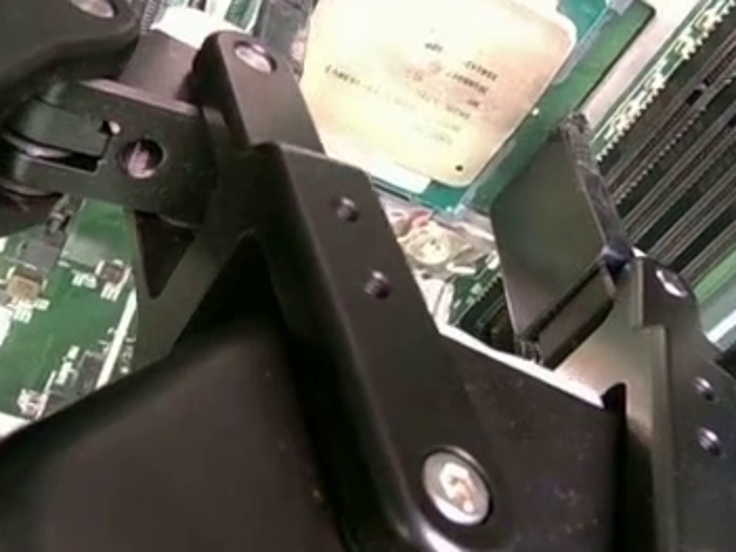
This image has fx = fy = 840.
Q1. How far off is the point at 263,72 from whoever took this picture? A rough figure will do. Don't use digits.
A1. One hundred fourteen millimetres.

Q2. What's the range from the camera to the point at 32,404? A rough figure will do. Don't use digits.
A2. Two hundred sixteen millimetres.

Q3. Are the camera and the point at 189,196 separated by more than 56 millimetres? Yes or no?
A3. Yes.

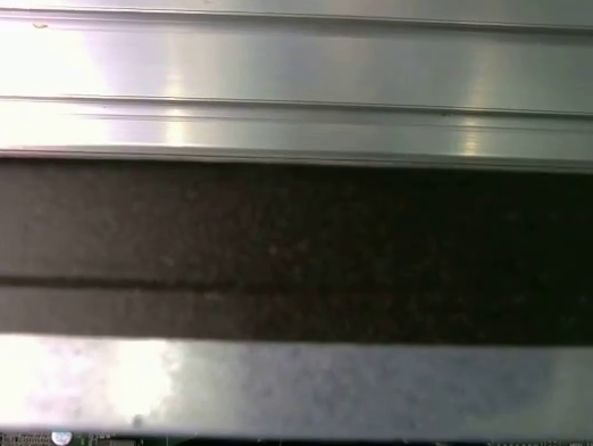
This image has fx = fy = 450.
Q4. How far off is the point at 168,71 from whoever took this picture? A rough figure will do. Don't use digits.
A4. Two hundred two millimetres.

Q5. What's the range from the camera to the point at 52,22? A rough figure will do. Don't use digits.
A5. Two hundred five millimetres.

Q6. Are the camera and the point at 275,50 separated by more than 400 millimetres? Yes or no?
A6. No.

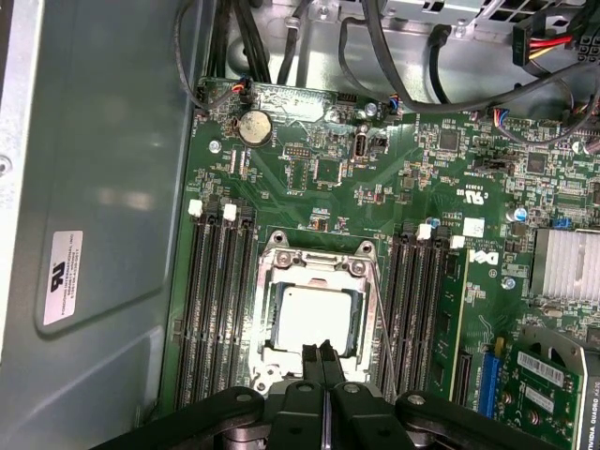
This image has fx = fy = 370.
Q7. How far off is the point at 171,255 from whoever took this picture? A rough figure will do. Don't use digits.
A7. Two hundred twenty-seven millimetres.

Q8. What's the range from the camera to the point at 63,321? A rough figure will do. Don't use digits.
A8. One hundred twenty-five millimetres.

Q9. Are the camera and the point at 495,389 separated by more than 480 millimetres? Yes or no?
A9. No.

